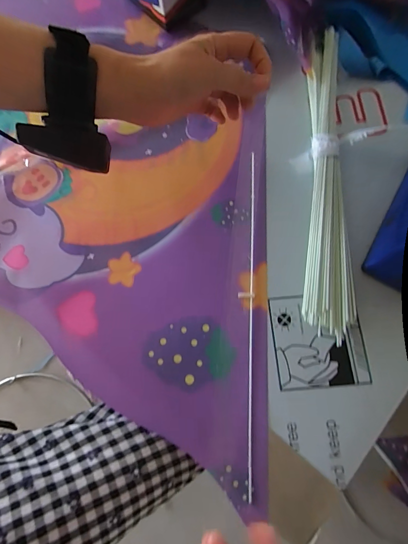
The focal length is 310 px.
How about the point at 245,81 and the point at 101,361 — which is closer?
the point at 245,81

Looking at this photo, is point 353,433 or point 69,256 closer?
point 353,433

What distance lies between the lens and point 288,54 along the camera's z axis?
0.400 m

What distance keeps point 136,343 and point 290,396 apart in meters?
0.163

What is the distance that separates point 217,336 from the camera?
1.054 ft

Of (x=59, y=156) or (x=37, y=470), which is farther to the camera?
(x=37, y=470)

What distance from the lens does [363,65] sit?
1.354ft

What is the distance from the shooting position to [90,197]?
1.227 feet

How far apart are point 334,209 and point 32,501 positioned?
1.322ft

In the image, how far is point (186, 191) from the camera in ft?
1.198

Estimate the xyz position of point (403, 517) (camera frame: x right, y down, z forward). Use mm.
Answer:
(415, 511, 646)

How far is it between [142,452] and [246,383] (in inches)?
4.89

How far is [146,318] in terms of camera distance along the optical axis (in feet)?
1.078

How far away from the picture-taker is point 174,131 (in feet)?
1.285

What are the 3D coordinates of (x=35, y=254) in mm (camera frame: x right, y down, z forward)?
(-191, -20, 351)

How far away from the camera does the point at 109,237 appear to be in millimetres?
356

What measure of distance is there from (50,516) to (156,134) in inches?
16.09

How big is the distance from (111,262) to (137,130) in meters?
0.172

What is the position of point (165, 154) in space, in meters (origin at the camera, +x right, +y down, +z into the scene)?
(-0.048, -0.145, 0.382)

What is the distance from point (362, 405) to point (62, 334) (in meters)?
0.311

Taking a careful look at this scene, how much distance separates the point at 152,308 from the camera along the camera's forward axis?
1.086ft

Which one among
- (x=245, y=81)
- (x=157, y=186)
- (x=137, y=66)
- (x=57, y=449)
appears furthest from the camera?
(x=157, y=186)

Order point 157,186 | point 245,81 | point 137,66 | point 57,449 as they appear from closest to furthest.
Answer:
point 137,66
point 245,81
point 57,449
point 157,186
